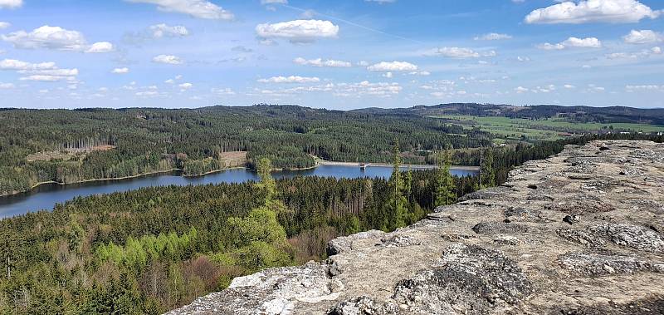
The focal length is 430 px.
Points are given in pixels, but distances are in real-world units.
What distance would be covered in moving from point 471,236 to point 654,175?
32605mm

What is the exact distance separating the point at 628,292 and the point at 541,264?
427 centimetres

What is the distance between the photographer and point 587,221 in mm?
30922

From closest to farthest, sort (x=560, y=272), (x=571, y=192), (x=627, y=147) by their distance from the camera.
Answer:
1. (x=560, y=272)
2. (x=571, y=192)
3. (x=627, y=147)

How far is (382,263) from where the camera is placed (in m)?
24.1

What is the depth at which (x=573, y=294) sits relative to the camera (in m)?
18.6

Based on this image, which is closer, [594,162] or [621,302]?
[621,302]

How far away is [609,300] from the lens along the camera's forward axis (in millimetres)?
17719

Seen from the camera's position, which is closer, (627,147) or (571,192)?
(571,192)

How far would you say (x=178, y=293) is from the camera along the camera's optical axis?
2795 inches

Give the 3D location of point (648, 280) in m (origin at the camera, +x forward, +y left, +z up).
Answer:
(19.97, -14.82, -5.75)

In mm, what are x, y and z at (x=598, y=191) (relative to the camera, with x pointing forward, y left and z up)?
(40812, -25530, -3256)

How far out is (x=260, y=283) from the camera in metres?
22.1

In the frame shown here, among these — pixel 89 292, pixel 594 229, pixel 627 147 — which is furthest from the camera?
pixel 627 147

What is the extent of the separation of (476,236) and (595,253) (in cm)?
695

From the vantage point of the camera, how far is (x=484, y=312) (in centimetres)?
1788

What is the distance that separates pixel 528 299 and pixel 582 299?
6.87 ft

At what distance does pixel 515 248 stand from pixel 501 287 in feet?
22.8

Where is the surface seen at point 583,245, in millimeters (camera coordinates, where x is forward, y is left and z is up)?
(26188, -15464, -5401)

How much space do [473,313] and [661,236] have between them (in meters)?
17.1

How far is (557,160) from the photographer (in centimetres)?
6706

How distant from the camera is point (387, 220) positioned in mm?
71562

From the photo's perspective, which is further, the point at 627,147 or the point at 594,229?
the point at 627,147
